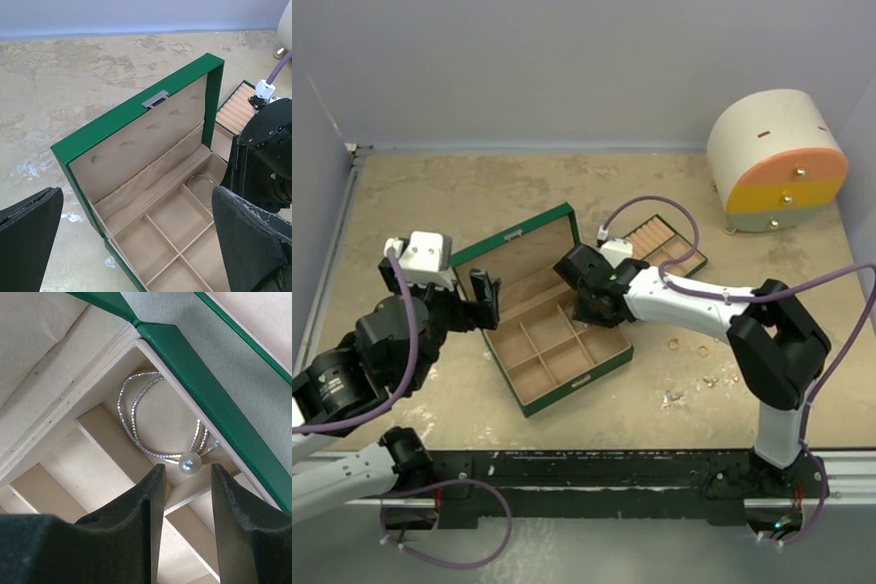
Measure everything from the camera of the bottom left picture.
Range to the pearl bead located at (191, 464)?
171 mm

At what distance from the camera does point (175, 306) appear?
154 mm

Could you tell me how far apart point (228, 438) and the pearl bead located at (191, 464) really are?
62 mm

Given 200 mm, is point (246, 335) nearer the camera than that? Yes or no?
yes

